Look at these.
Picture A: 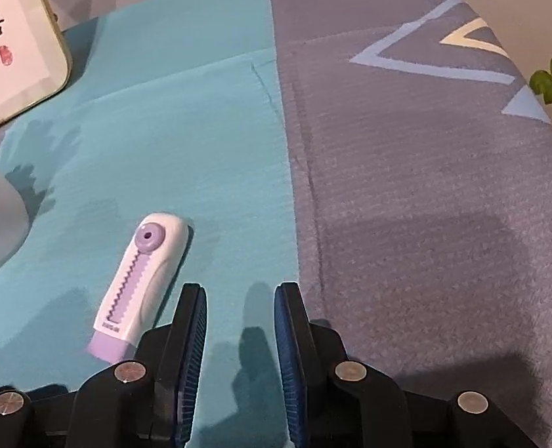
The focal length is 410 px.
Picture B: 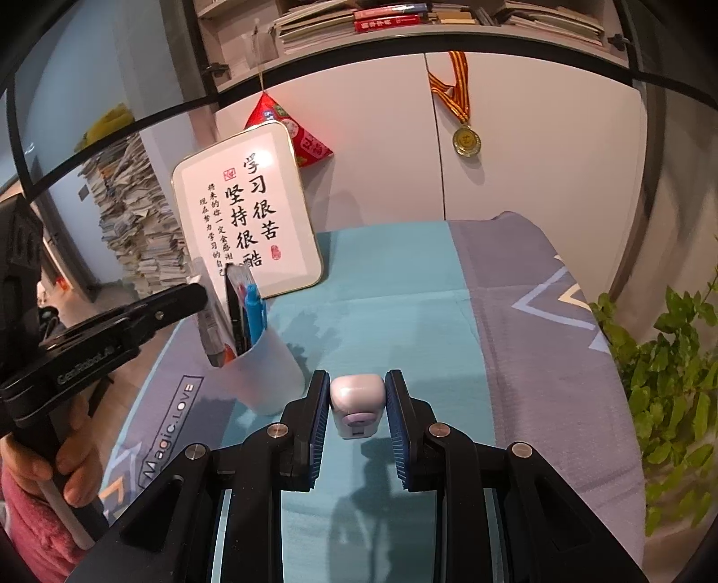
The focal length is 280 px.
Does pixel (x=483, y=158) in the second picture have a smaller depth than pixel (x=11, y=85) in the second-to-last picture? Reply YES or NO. NO.
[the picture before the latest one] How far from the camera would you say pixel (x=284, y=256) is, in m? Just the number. 0.182
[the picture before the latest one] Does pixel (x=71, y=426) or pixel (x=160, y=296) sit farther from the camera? pixel (x=160, y=296)
